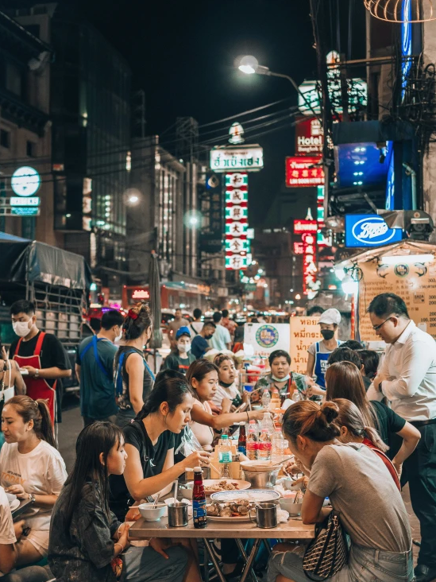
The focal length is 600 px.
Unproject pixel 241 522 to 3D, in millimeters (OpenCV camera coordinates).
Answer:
(145, 1410, 3683)

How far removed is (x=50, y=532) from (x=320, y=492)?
1.62m

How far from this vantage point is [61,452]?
1027cm

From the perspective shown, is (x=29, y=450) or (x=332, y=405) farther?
(x=29, y=450)

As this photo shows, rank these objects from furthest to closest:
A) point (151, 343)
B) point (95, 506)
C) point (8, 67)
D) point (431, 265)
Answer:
point (8, 67) > point (151, 343) > point (431, 265) > point (95, 506)

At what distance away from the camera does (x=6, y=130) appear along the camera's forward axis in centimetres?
3714

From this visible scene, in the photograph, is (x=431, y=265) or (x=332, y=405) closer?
(x=332, y=405)

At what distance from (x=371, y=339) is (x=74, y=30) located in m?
45.0

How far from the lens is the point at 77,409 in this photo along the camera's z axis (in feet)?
49.5

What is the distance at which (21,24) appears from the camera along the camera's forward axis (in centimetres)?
4496

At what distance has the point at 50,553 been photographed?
3578 millimetres

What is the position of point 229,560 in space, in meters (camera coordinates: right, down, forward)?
(0.10, 2.32, 5.21)

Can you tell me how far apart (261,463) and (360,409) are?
0.88 meters

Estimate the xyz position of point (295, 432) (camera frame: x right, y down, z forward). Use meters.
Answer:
(0.47, 0.86, 3.68)

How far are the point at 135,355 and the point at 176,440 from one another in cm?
140

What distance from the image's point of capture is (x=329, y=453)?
341 centimetres

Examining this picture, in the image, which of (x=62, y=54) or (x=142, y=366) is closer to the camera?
(x=142, y=366)

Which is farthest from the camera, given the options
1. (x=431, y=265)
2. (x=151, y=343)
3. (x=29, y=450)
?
(x=151, y=343)

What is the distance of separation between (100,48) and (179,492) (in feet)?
169

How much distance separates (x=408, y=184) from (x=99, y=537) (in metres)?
8.68

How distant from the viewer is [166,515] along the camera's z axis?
3925 millimetres

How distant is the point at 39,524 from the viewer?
4539 millimetres

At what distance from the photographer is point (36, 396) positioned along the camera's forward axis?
7.72 m
